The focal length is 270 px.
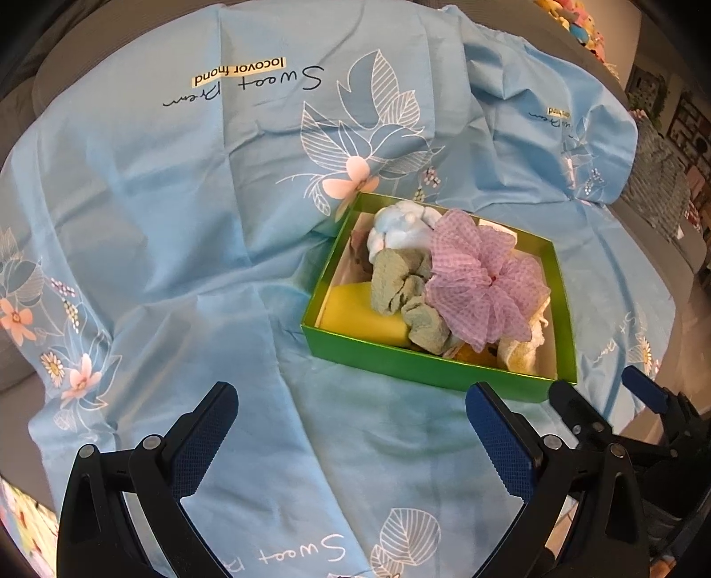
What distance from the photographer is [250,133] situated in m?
0.23

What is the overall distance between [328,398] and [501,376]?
0.17 m

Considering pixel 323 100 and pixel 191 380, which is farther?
pixel 191 380

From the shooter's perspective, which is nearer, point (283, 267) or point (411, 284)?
point (411, 284)

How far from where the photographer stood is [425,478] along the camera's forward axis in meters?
0.22

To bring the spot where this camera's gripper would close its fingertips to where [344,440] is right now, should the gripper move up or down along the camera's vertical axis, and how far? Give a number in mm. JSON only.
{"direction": "down", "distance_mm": 96}

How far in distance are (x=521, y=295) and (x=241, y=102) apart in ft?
1.04

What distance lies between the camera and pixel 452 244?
20.4 centimetres

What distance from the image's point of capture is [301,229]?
0.31m

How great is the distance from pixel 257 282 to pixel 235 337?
0.07 meters

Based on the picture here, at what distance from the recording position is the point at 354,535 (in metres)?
0.19

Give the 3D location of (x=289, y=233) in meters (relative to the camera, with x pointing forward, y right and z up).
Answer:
(0.310, -0.074, 0.083)

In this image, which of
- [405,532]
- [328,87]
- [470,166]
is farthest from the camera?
[470,166]

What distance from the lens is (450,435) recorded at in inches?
9.38

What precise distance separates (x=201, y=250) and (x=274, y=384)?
0.18 m

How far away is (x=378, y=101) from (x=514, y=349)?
294 millimetres

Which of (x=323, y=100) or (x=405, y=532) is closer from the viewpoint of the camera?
(x=405, y=532)

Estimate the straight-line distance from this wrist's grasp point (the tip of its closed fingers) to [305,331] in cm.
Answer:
11.2

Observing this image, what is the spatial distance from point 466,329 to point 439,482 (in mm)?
155

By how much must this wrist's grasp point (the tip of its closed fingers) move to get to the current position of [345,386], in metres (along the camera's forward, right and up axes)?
(0.138, -0.007, -0.049)

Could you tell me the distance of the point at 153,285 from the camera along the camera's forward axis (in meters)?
0.30

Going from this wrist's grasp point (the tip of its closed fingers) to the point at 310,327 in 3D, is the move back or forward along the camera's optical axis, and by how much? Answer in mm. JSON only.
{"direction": "forward", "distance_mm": 95}

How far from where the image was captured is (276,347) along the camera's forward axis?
0.29 meters

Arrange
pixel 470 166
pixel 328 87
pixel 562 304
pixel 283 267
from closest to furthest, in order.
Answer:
1. pixel 328 87
2. pixel 562 304
3. pixel 283 267
4. pixel 470 166

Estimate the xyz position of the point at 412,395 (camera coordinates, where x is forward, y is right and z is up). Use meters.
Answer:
(0.262, 0.060, -0.093)

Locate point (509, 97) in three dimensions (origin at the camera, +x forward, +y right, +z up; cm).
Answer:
(29.9, 26.0, 34.1)

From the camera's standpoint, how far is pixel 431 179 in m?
0.37
